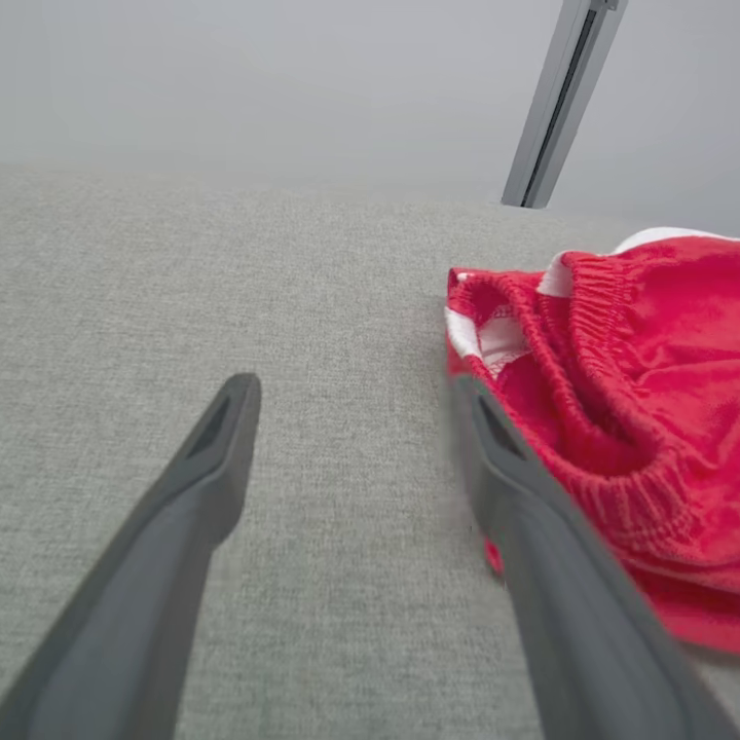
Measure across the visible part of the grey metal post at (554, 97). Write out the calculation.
Actual size ≈ 6.3 cm
Edges: (536, 90), (584, 109)
Size in pixels = √((584 - 536)² + (109 - 90)²) = 52 px
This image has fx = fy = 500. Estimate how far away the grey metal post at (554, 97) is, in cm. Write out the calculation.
Depth = focal length × actual size / size in pixels = 500 × 6.3 / 52 = 60.6 cm
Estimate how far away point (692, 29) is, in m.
0.542
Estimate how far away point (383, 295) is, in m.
0.240
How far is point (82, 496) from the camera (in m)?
0.144
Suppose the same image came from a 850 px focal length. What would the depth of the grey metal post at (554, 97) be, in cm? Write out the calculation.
Depth = focal length × actual size / size in pixels = 850 × 6.3 / 52 = 103.0 cm
